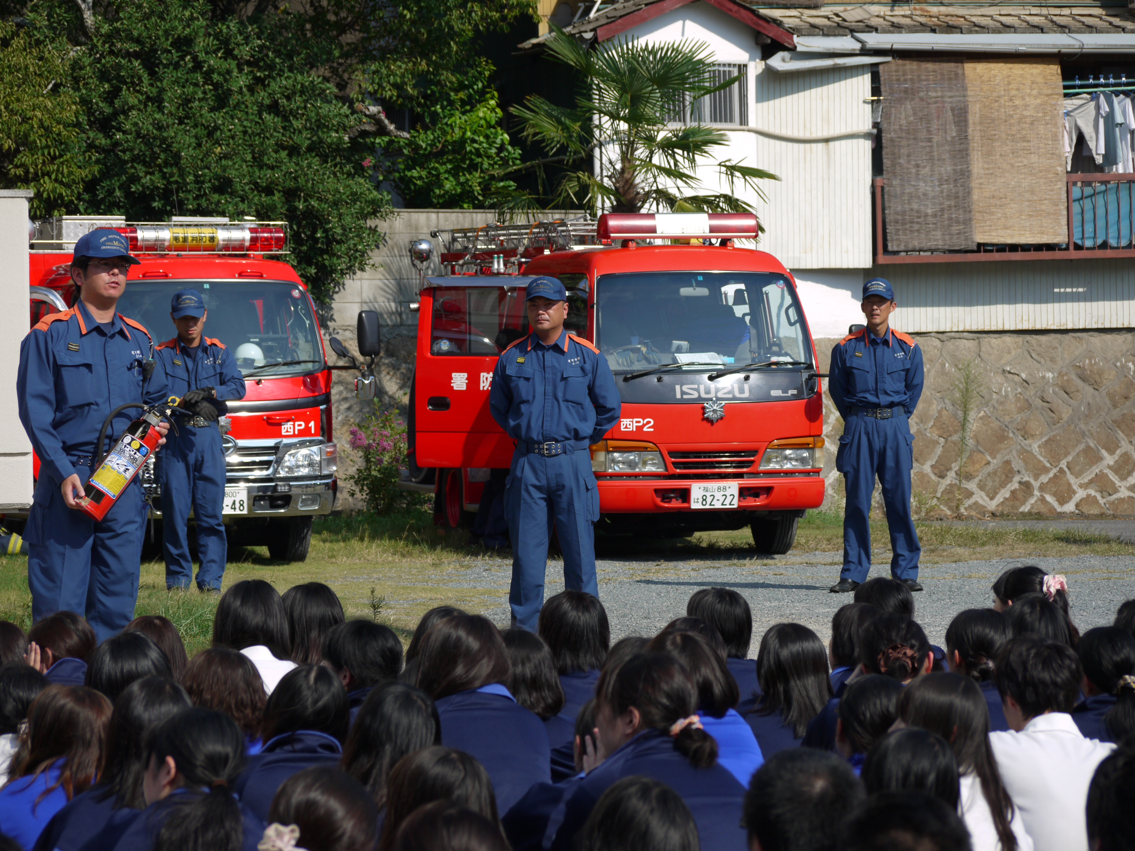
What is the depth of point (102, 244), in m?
16.18
